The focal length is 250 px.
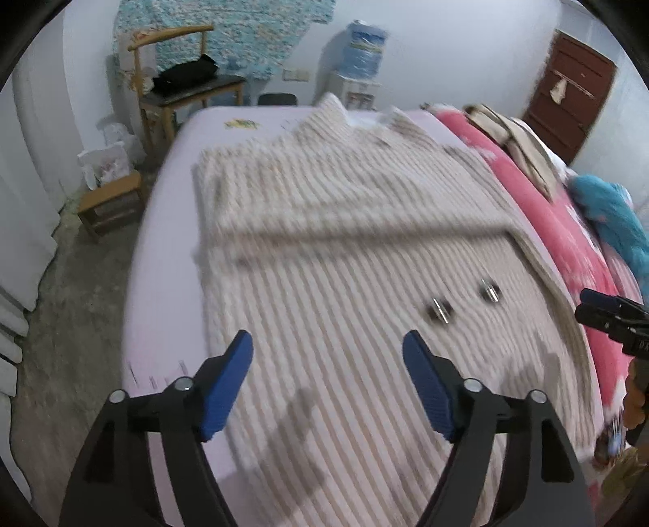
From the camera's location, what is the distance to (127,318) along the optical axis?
167 millimetres

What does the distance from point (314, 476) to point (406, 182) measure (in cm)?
29.4

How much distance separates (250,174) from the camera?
0.815ft

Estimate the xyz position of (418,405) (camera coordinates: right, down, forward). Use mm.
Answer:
(70, 98, 157)

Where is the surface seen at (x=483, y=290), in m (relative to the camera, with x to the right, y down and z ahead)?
(0.164, 0.018, 0.220)

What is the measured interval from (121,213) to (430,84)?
204.3cm

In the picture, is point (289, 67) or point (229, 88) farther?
point (289, 67)

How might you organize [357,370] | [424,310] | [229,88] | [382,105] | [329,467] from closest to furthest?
1. [329,467]
2. [357,370]
3. [424,310]
4. [229,88]
5. [382,105]

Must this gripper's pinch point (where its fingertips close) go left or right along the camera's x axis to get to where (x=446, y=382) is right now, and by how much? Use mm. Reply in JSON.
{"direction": "right", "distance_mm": 40}

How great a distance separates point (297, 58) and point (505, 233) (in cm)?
158.2

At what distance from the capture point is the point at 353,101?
1.286m

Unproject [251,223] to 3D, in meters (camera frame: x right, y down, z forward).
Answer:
(-0.058, -0.040, 0.193)

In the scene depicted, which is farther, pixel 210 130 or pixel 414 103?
pixel 414 103

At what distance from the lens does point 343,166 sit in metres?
0.276

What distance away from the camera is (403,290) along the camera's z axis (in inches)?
8.21

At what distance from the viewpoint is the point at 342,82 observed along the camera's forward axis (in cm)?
117.8

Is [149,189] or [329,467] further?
[149,189]

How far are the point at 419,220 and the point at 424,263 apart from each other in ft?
0.139

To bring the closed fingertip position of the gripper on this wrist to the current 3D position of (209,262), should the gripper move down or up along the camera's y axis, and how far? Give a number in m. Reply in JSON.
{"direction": "up", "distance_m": 0.043}

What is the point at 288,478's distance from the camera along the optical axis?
0.385ft

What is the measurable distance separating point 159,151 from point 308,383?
1.479 m

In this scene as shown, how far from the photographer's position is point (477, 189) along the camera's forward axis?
1.040 feet

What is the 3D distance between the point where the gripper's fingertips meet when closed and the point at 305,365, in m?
0.046

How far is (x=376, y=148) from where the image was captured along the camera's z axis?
12.17 inches

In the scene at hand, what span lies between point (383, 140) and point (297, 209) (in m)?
0.247

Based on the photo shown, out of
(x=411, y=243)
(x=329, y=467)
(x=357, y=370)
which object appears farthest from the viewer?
(x=411, y=243)

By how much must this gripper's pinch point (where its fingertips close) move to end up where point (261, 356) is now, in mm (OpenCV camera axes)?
(-42, 22, 30)
